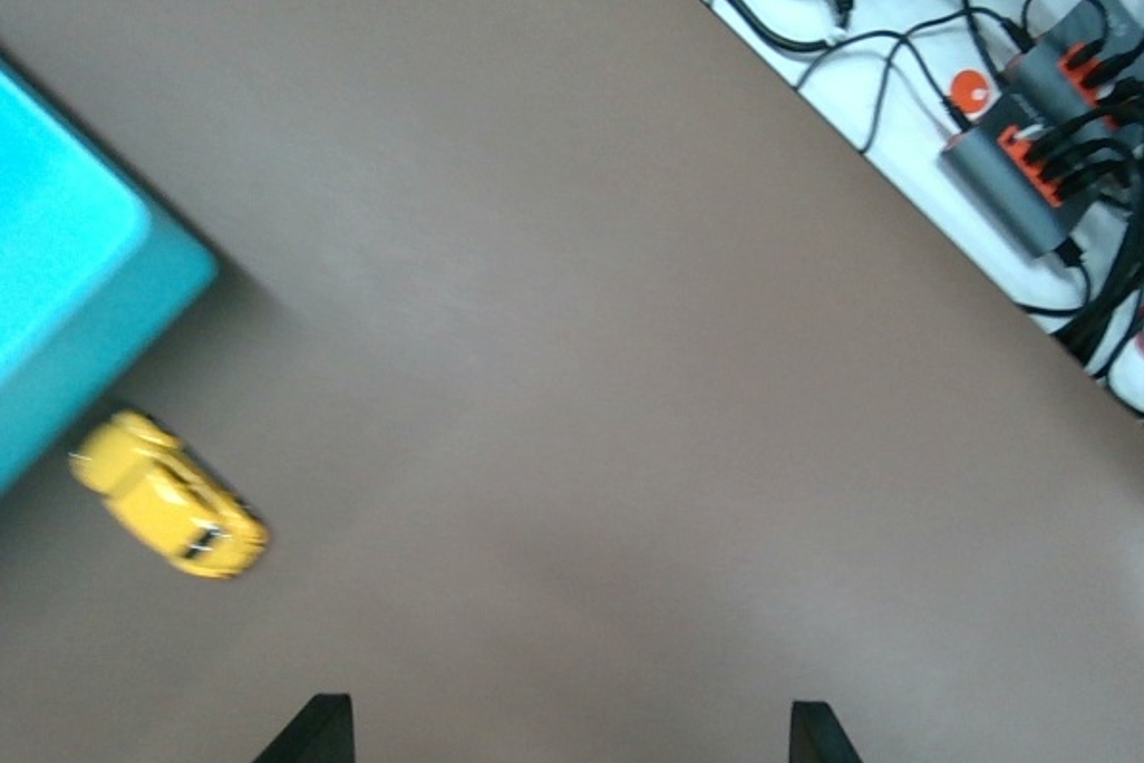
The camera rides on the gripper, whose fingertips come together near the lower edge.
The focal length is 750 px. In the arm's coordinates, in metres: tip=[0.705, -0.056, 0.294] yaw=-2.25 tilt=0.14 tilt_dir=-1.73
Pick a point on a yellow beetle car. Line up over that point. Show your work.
Yellow beetle car: pixel (160, 491)
Where the gripper would land: (544, 554)
Offset right in the picture: about -0.208 m
Offset up in the picture: about 0.046 m
Picture right, in the arm's axes = (cos(yaw), sin(yaw)) = (cos(-2.25), sin(-2.25)) = (-0.628, -0.778)
Picture up, in the arm's axes = (-sin(yaw), cos(yaw)) = (0.778, -0.628)
Move = offset right * picture right + offset up * picture up = -0.208 * (-0.628, -0.778) + 0.046 * (0.778, -0.628) = (0.166, 0.133) m
New position = tip + move = (0.705, -0.056) + (0.166, 0.133) = (0.871, 0.077) m
Length of the move = sqrt(0.166^2 + 0.133^2) = 0.213 m
Lined up already (within 0.02 m)? 0.213 >= 0.02, so no
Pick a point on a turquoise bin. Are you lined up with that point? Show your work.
Turquoise bin: pixel (100, 269)
Where the gripper would land: (544, 554)
Offset right in the picture: about -0.196 m
Offset up in the picture: about 0.149 m
Picture right, in the arm's axes = (cos(yaw), sin(yaw)) = (cos(-2.25), sin(-2.25)) = (-0.628, -0.778)
Picture up, in the arm's axes = (-sin(yaw), cos(yaw)) = (0.778, -0.628)
Move = offset right * picture right + offset up * picture up = -0.196 * (-0.628, -0.778) + 0.149 * (0.778, -0.628) = (0.239, 0.059) m
New position = tip + move = (0.705, -0.056) + (0.239, 0.059) = (0.944, 0.003) m
Length of the move = sqrt(0.239^2 + 0.059^2) = 0.246 m
Lined up (within 0.02 m)? 0.246 >= 0.02, so no
